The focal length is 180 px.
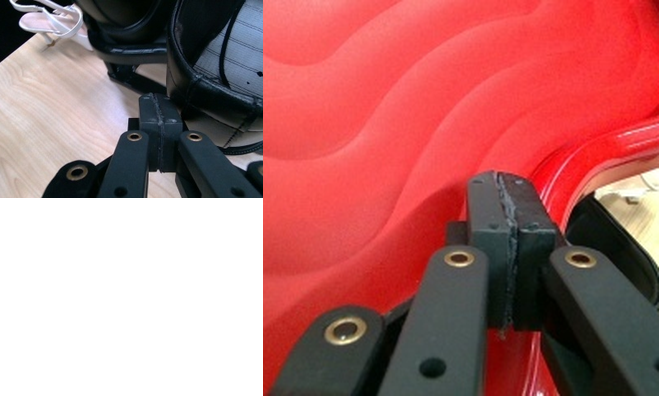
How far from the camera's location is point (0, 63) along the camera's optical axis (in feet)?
1.383

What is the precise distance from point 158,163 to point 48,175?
9.48 inches

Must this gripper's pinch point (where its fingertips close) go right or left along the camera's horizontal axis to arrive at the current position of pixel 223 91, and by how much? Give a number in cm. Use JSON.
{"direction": "right", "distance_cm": 1.9}

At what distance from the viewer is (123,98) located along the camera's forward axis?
30.2 cm

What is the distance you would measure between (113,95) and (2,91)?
9.53 inches

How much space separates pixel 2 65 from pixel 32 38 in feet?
0.301

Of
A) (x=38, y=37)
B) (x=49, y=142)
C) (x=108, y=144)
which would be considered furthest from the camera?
(x=38, y=37)

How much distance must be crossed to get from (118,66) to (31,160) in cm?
20.5

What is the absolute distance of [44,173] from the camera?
0.880 feet

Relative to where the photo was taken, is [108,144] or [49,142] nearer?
[108,144]

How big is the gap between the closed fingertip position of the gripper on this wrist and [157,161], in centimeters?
3.7

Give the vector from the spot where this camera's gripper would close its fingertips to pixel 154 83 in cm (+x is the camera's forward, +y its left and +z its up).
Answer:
(17.8, -2.5, 3.3)

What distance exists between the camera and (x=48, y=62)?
1.271 feet

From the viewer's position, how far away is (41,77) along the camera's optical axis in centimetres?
37.0

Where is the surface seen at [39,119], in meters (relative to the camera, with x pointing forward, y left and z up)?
(0.319, 0.160, -0.035)

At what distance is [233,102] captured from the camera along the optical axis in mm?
61

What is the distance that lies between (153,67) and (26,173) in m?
0.262

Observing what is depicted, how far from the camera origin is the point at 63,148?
11.10 inches

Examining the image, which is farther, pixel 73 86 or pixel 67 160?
pixel 73 86

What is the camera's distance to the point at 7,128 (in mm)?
325

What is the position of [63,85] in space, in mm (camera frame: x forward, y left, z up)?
(346, 128, 26)

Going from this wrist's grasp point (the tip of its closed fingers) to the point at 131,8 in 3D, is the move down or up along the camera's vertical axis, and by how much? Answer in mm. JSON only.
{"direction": "up", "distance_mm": 89}

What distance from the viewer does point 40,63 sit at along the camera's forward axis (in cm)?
39.0

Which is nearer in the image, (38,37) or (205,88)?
(205,88)

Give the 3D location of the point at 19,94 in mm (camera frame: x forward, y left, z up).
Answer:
(359, 220, 9)

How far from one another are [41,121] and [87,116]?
8.5 cm

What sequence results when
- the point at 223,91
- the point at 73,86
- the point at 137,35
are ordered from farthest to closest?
the point at 73,86 → the point at 137,35 → the point at 223,91
